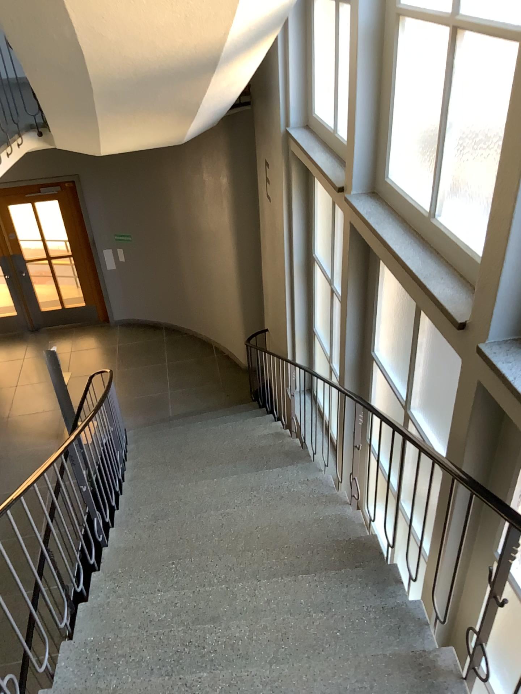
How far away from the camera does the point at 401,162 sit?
3.35 m

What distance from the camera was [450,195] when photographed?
2.63 m

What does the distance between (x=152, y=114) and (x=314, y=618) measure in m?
3.44

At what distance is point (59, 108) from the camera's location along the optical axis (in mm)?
4059

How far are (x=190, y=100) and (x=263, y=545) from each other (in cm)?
299

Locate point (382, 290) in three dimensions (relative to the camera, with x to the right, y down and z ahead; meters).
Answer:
(0.83, -0.33, 3.91)

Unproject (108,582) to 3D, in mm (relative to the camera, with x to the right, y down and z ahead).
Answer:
(-801, 1295, 3076)

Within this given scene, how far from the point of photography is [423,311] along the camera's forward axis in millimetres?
2635

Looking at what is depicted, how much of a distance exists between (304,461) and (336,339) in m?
1.21

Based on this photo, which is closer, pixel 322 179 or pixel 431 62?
pixel 431 62

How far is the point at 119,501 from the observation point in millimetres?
4301

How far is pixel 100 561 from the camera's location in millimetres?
3344

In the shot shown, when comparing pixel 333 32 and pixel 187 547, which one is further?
pixel 333 32

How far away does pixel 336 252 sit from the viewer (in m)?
3.99

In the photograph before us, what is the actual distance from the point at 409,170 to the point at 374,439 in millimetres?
1516

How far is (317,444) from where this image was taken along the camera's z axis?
4770mm

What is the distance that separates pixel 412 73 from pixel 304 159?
1.43 metres

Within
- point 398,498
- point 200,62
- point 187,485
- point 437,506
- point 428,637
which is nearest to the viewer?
point 437,506

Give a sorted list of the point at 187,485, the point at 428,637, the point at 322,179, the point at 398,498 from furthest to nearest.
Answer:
the point at 187,485 > the point at 322,179 > the point at 398,498 > the point at 428,637

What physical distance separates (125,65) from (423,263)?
196 cm

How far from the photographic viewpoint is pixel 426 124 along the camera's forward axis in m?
3.01

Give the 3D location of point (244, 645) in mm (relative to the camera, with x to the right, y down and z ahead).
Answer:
(-65, 1308, 2473)
